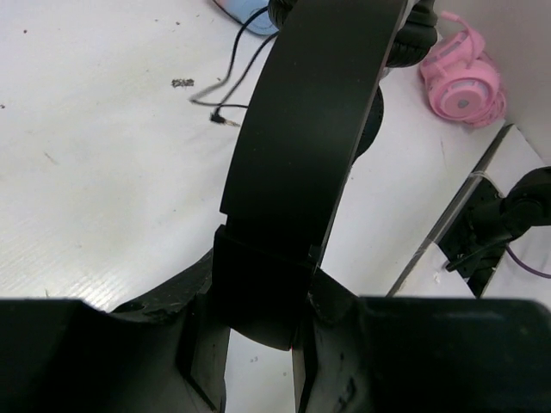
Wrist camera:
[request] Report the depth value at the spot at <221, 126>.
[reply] 42.6 centimeters.
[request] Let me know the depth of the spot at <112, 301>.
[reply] 32.5 centimeters.
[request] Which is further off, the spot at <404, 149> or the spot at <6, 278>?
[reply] The spot at <404, 149>.
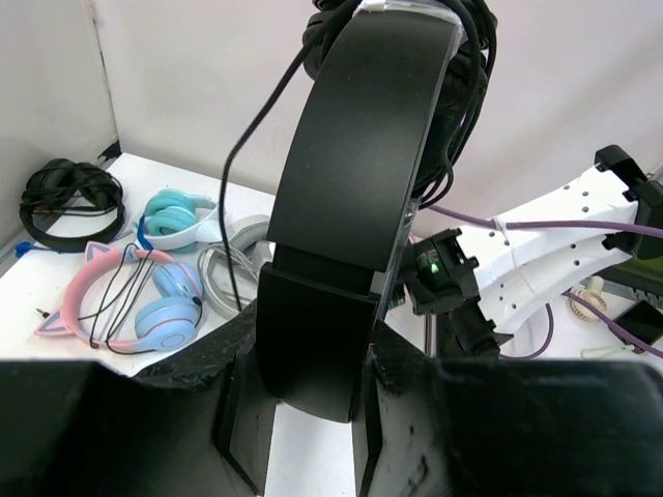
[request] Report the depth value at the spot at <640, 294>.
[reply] 94.4 centimeters.
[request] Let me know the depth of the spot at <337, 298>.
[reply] 8.0 centimeters.
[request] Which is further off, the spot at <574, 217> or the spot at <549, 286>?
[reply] The spot at <549, 286>.
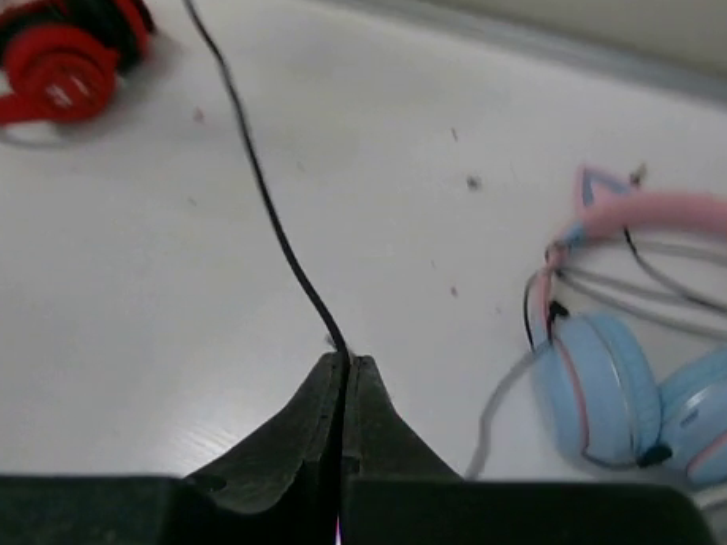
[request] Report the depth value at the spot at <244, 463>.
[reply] 8.2 centimeters.
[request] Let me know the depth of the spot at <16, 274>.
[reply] 50.0 centimeters.
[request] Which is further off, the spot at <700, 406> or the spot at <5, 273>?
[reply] The spot at <5, 273>.
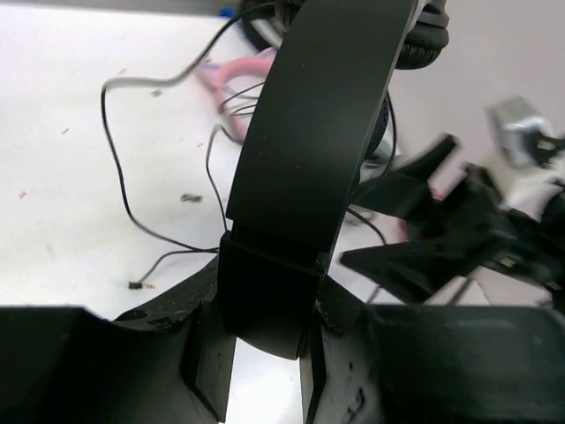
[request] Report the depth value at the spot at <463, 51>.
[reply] 68.4 centimeters.
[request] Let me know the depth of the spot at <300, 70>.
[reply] 6.9 centimeters.
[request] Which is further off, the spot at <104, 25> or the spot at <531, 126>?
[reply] The spot at <104, 25>.
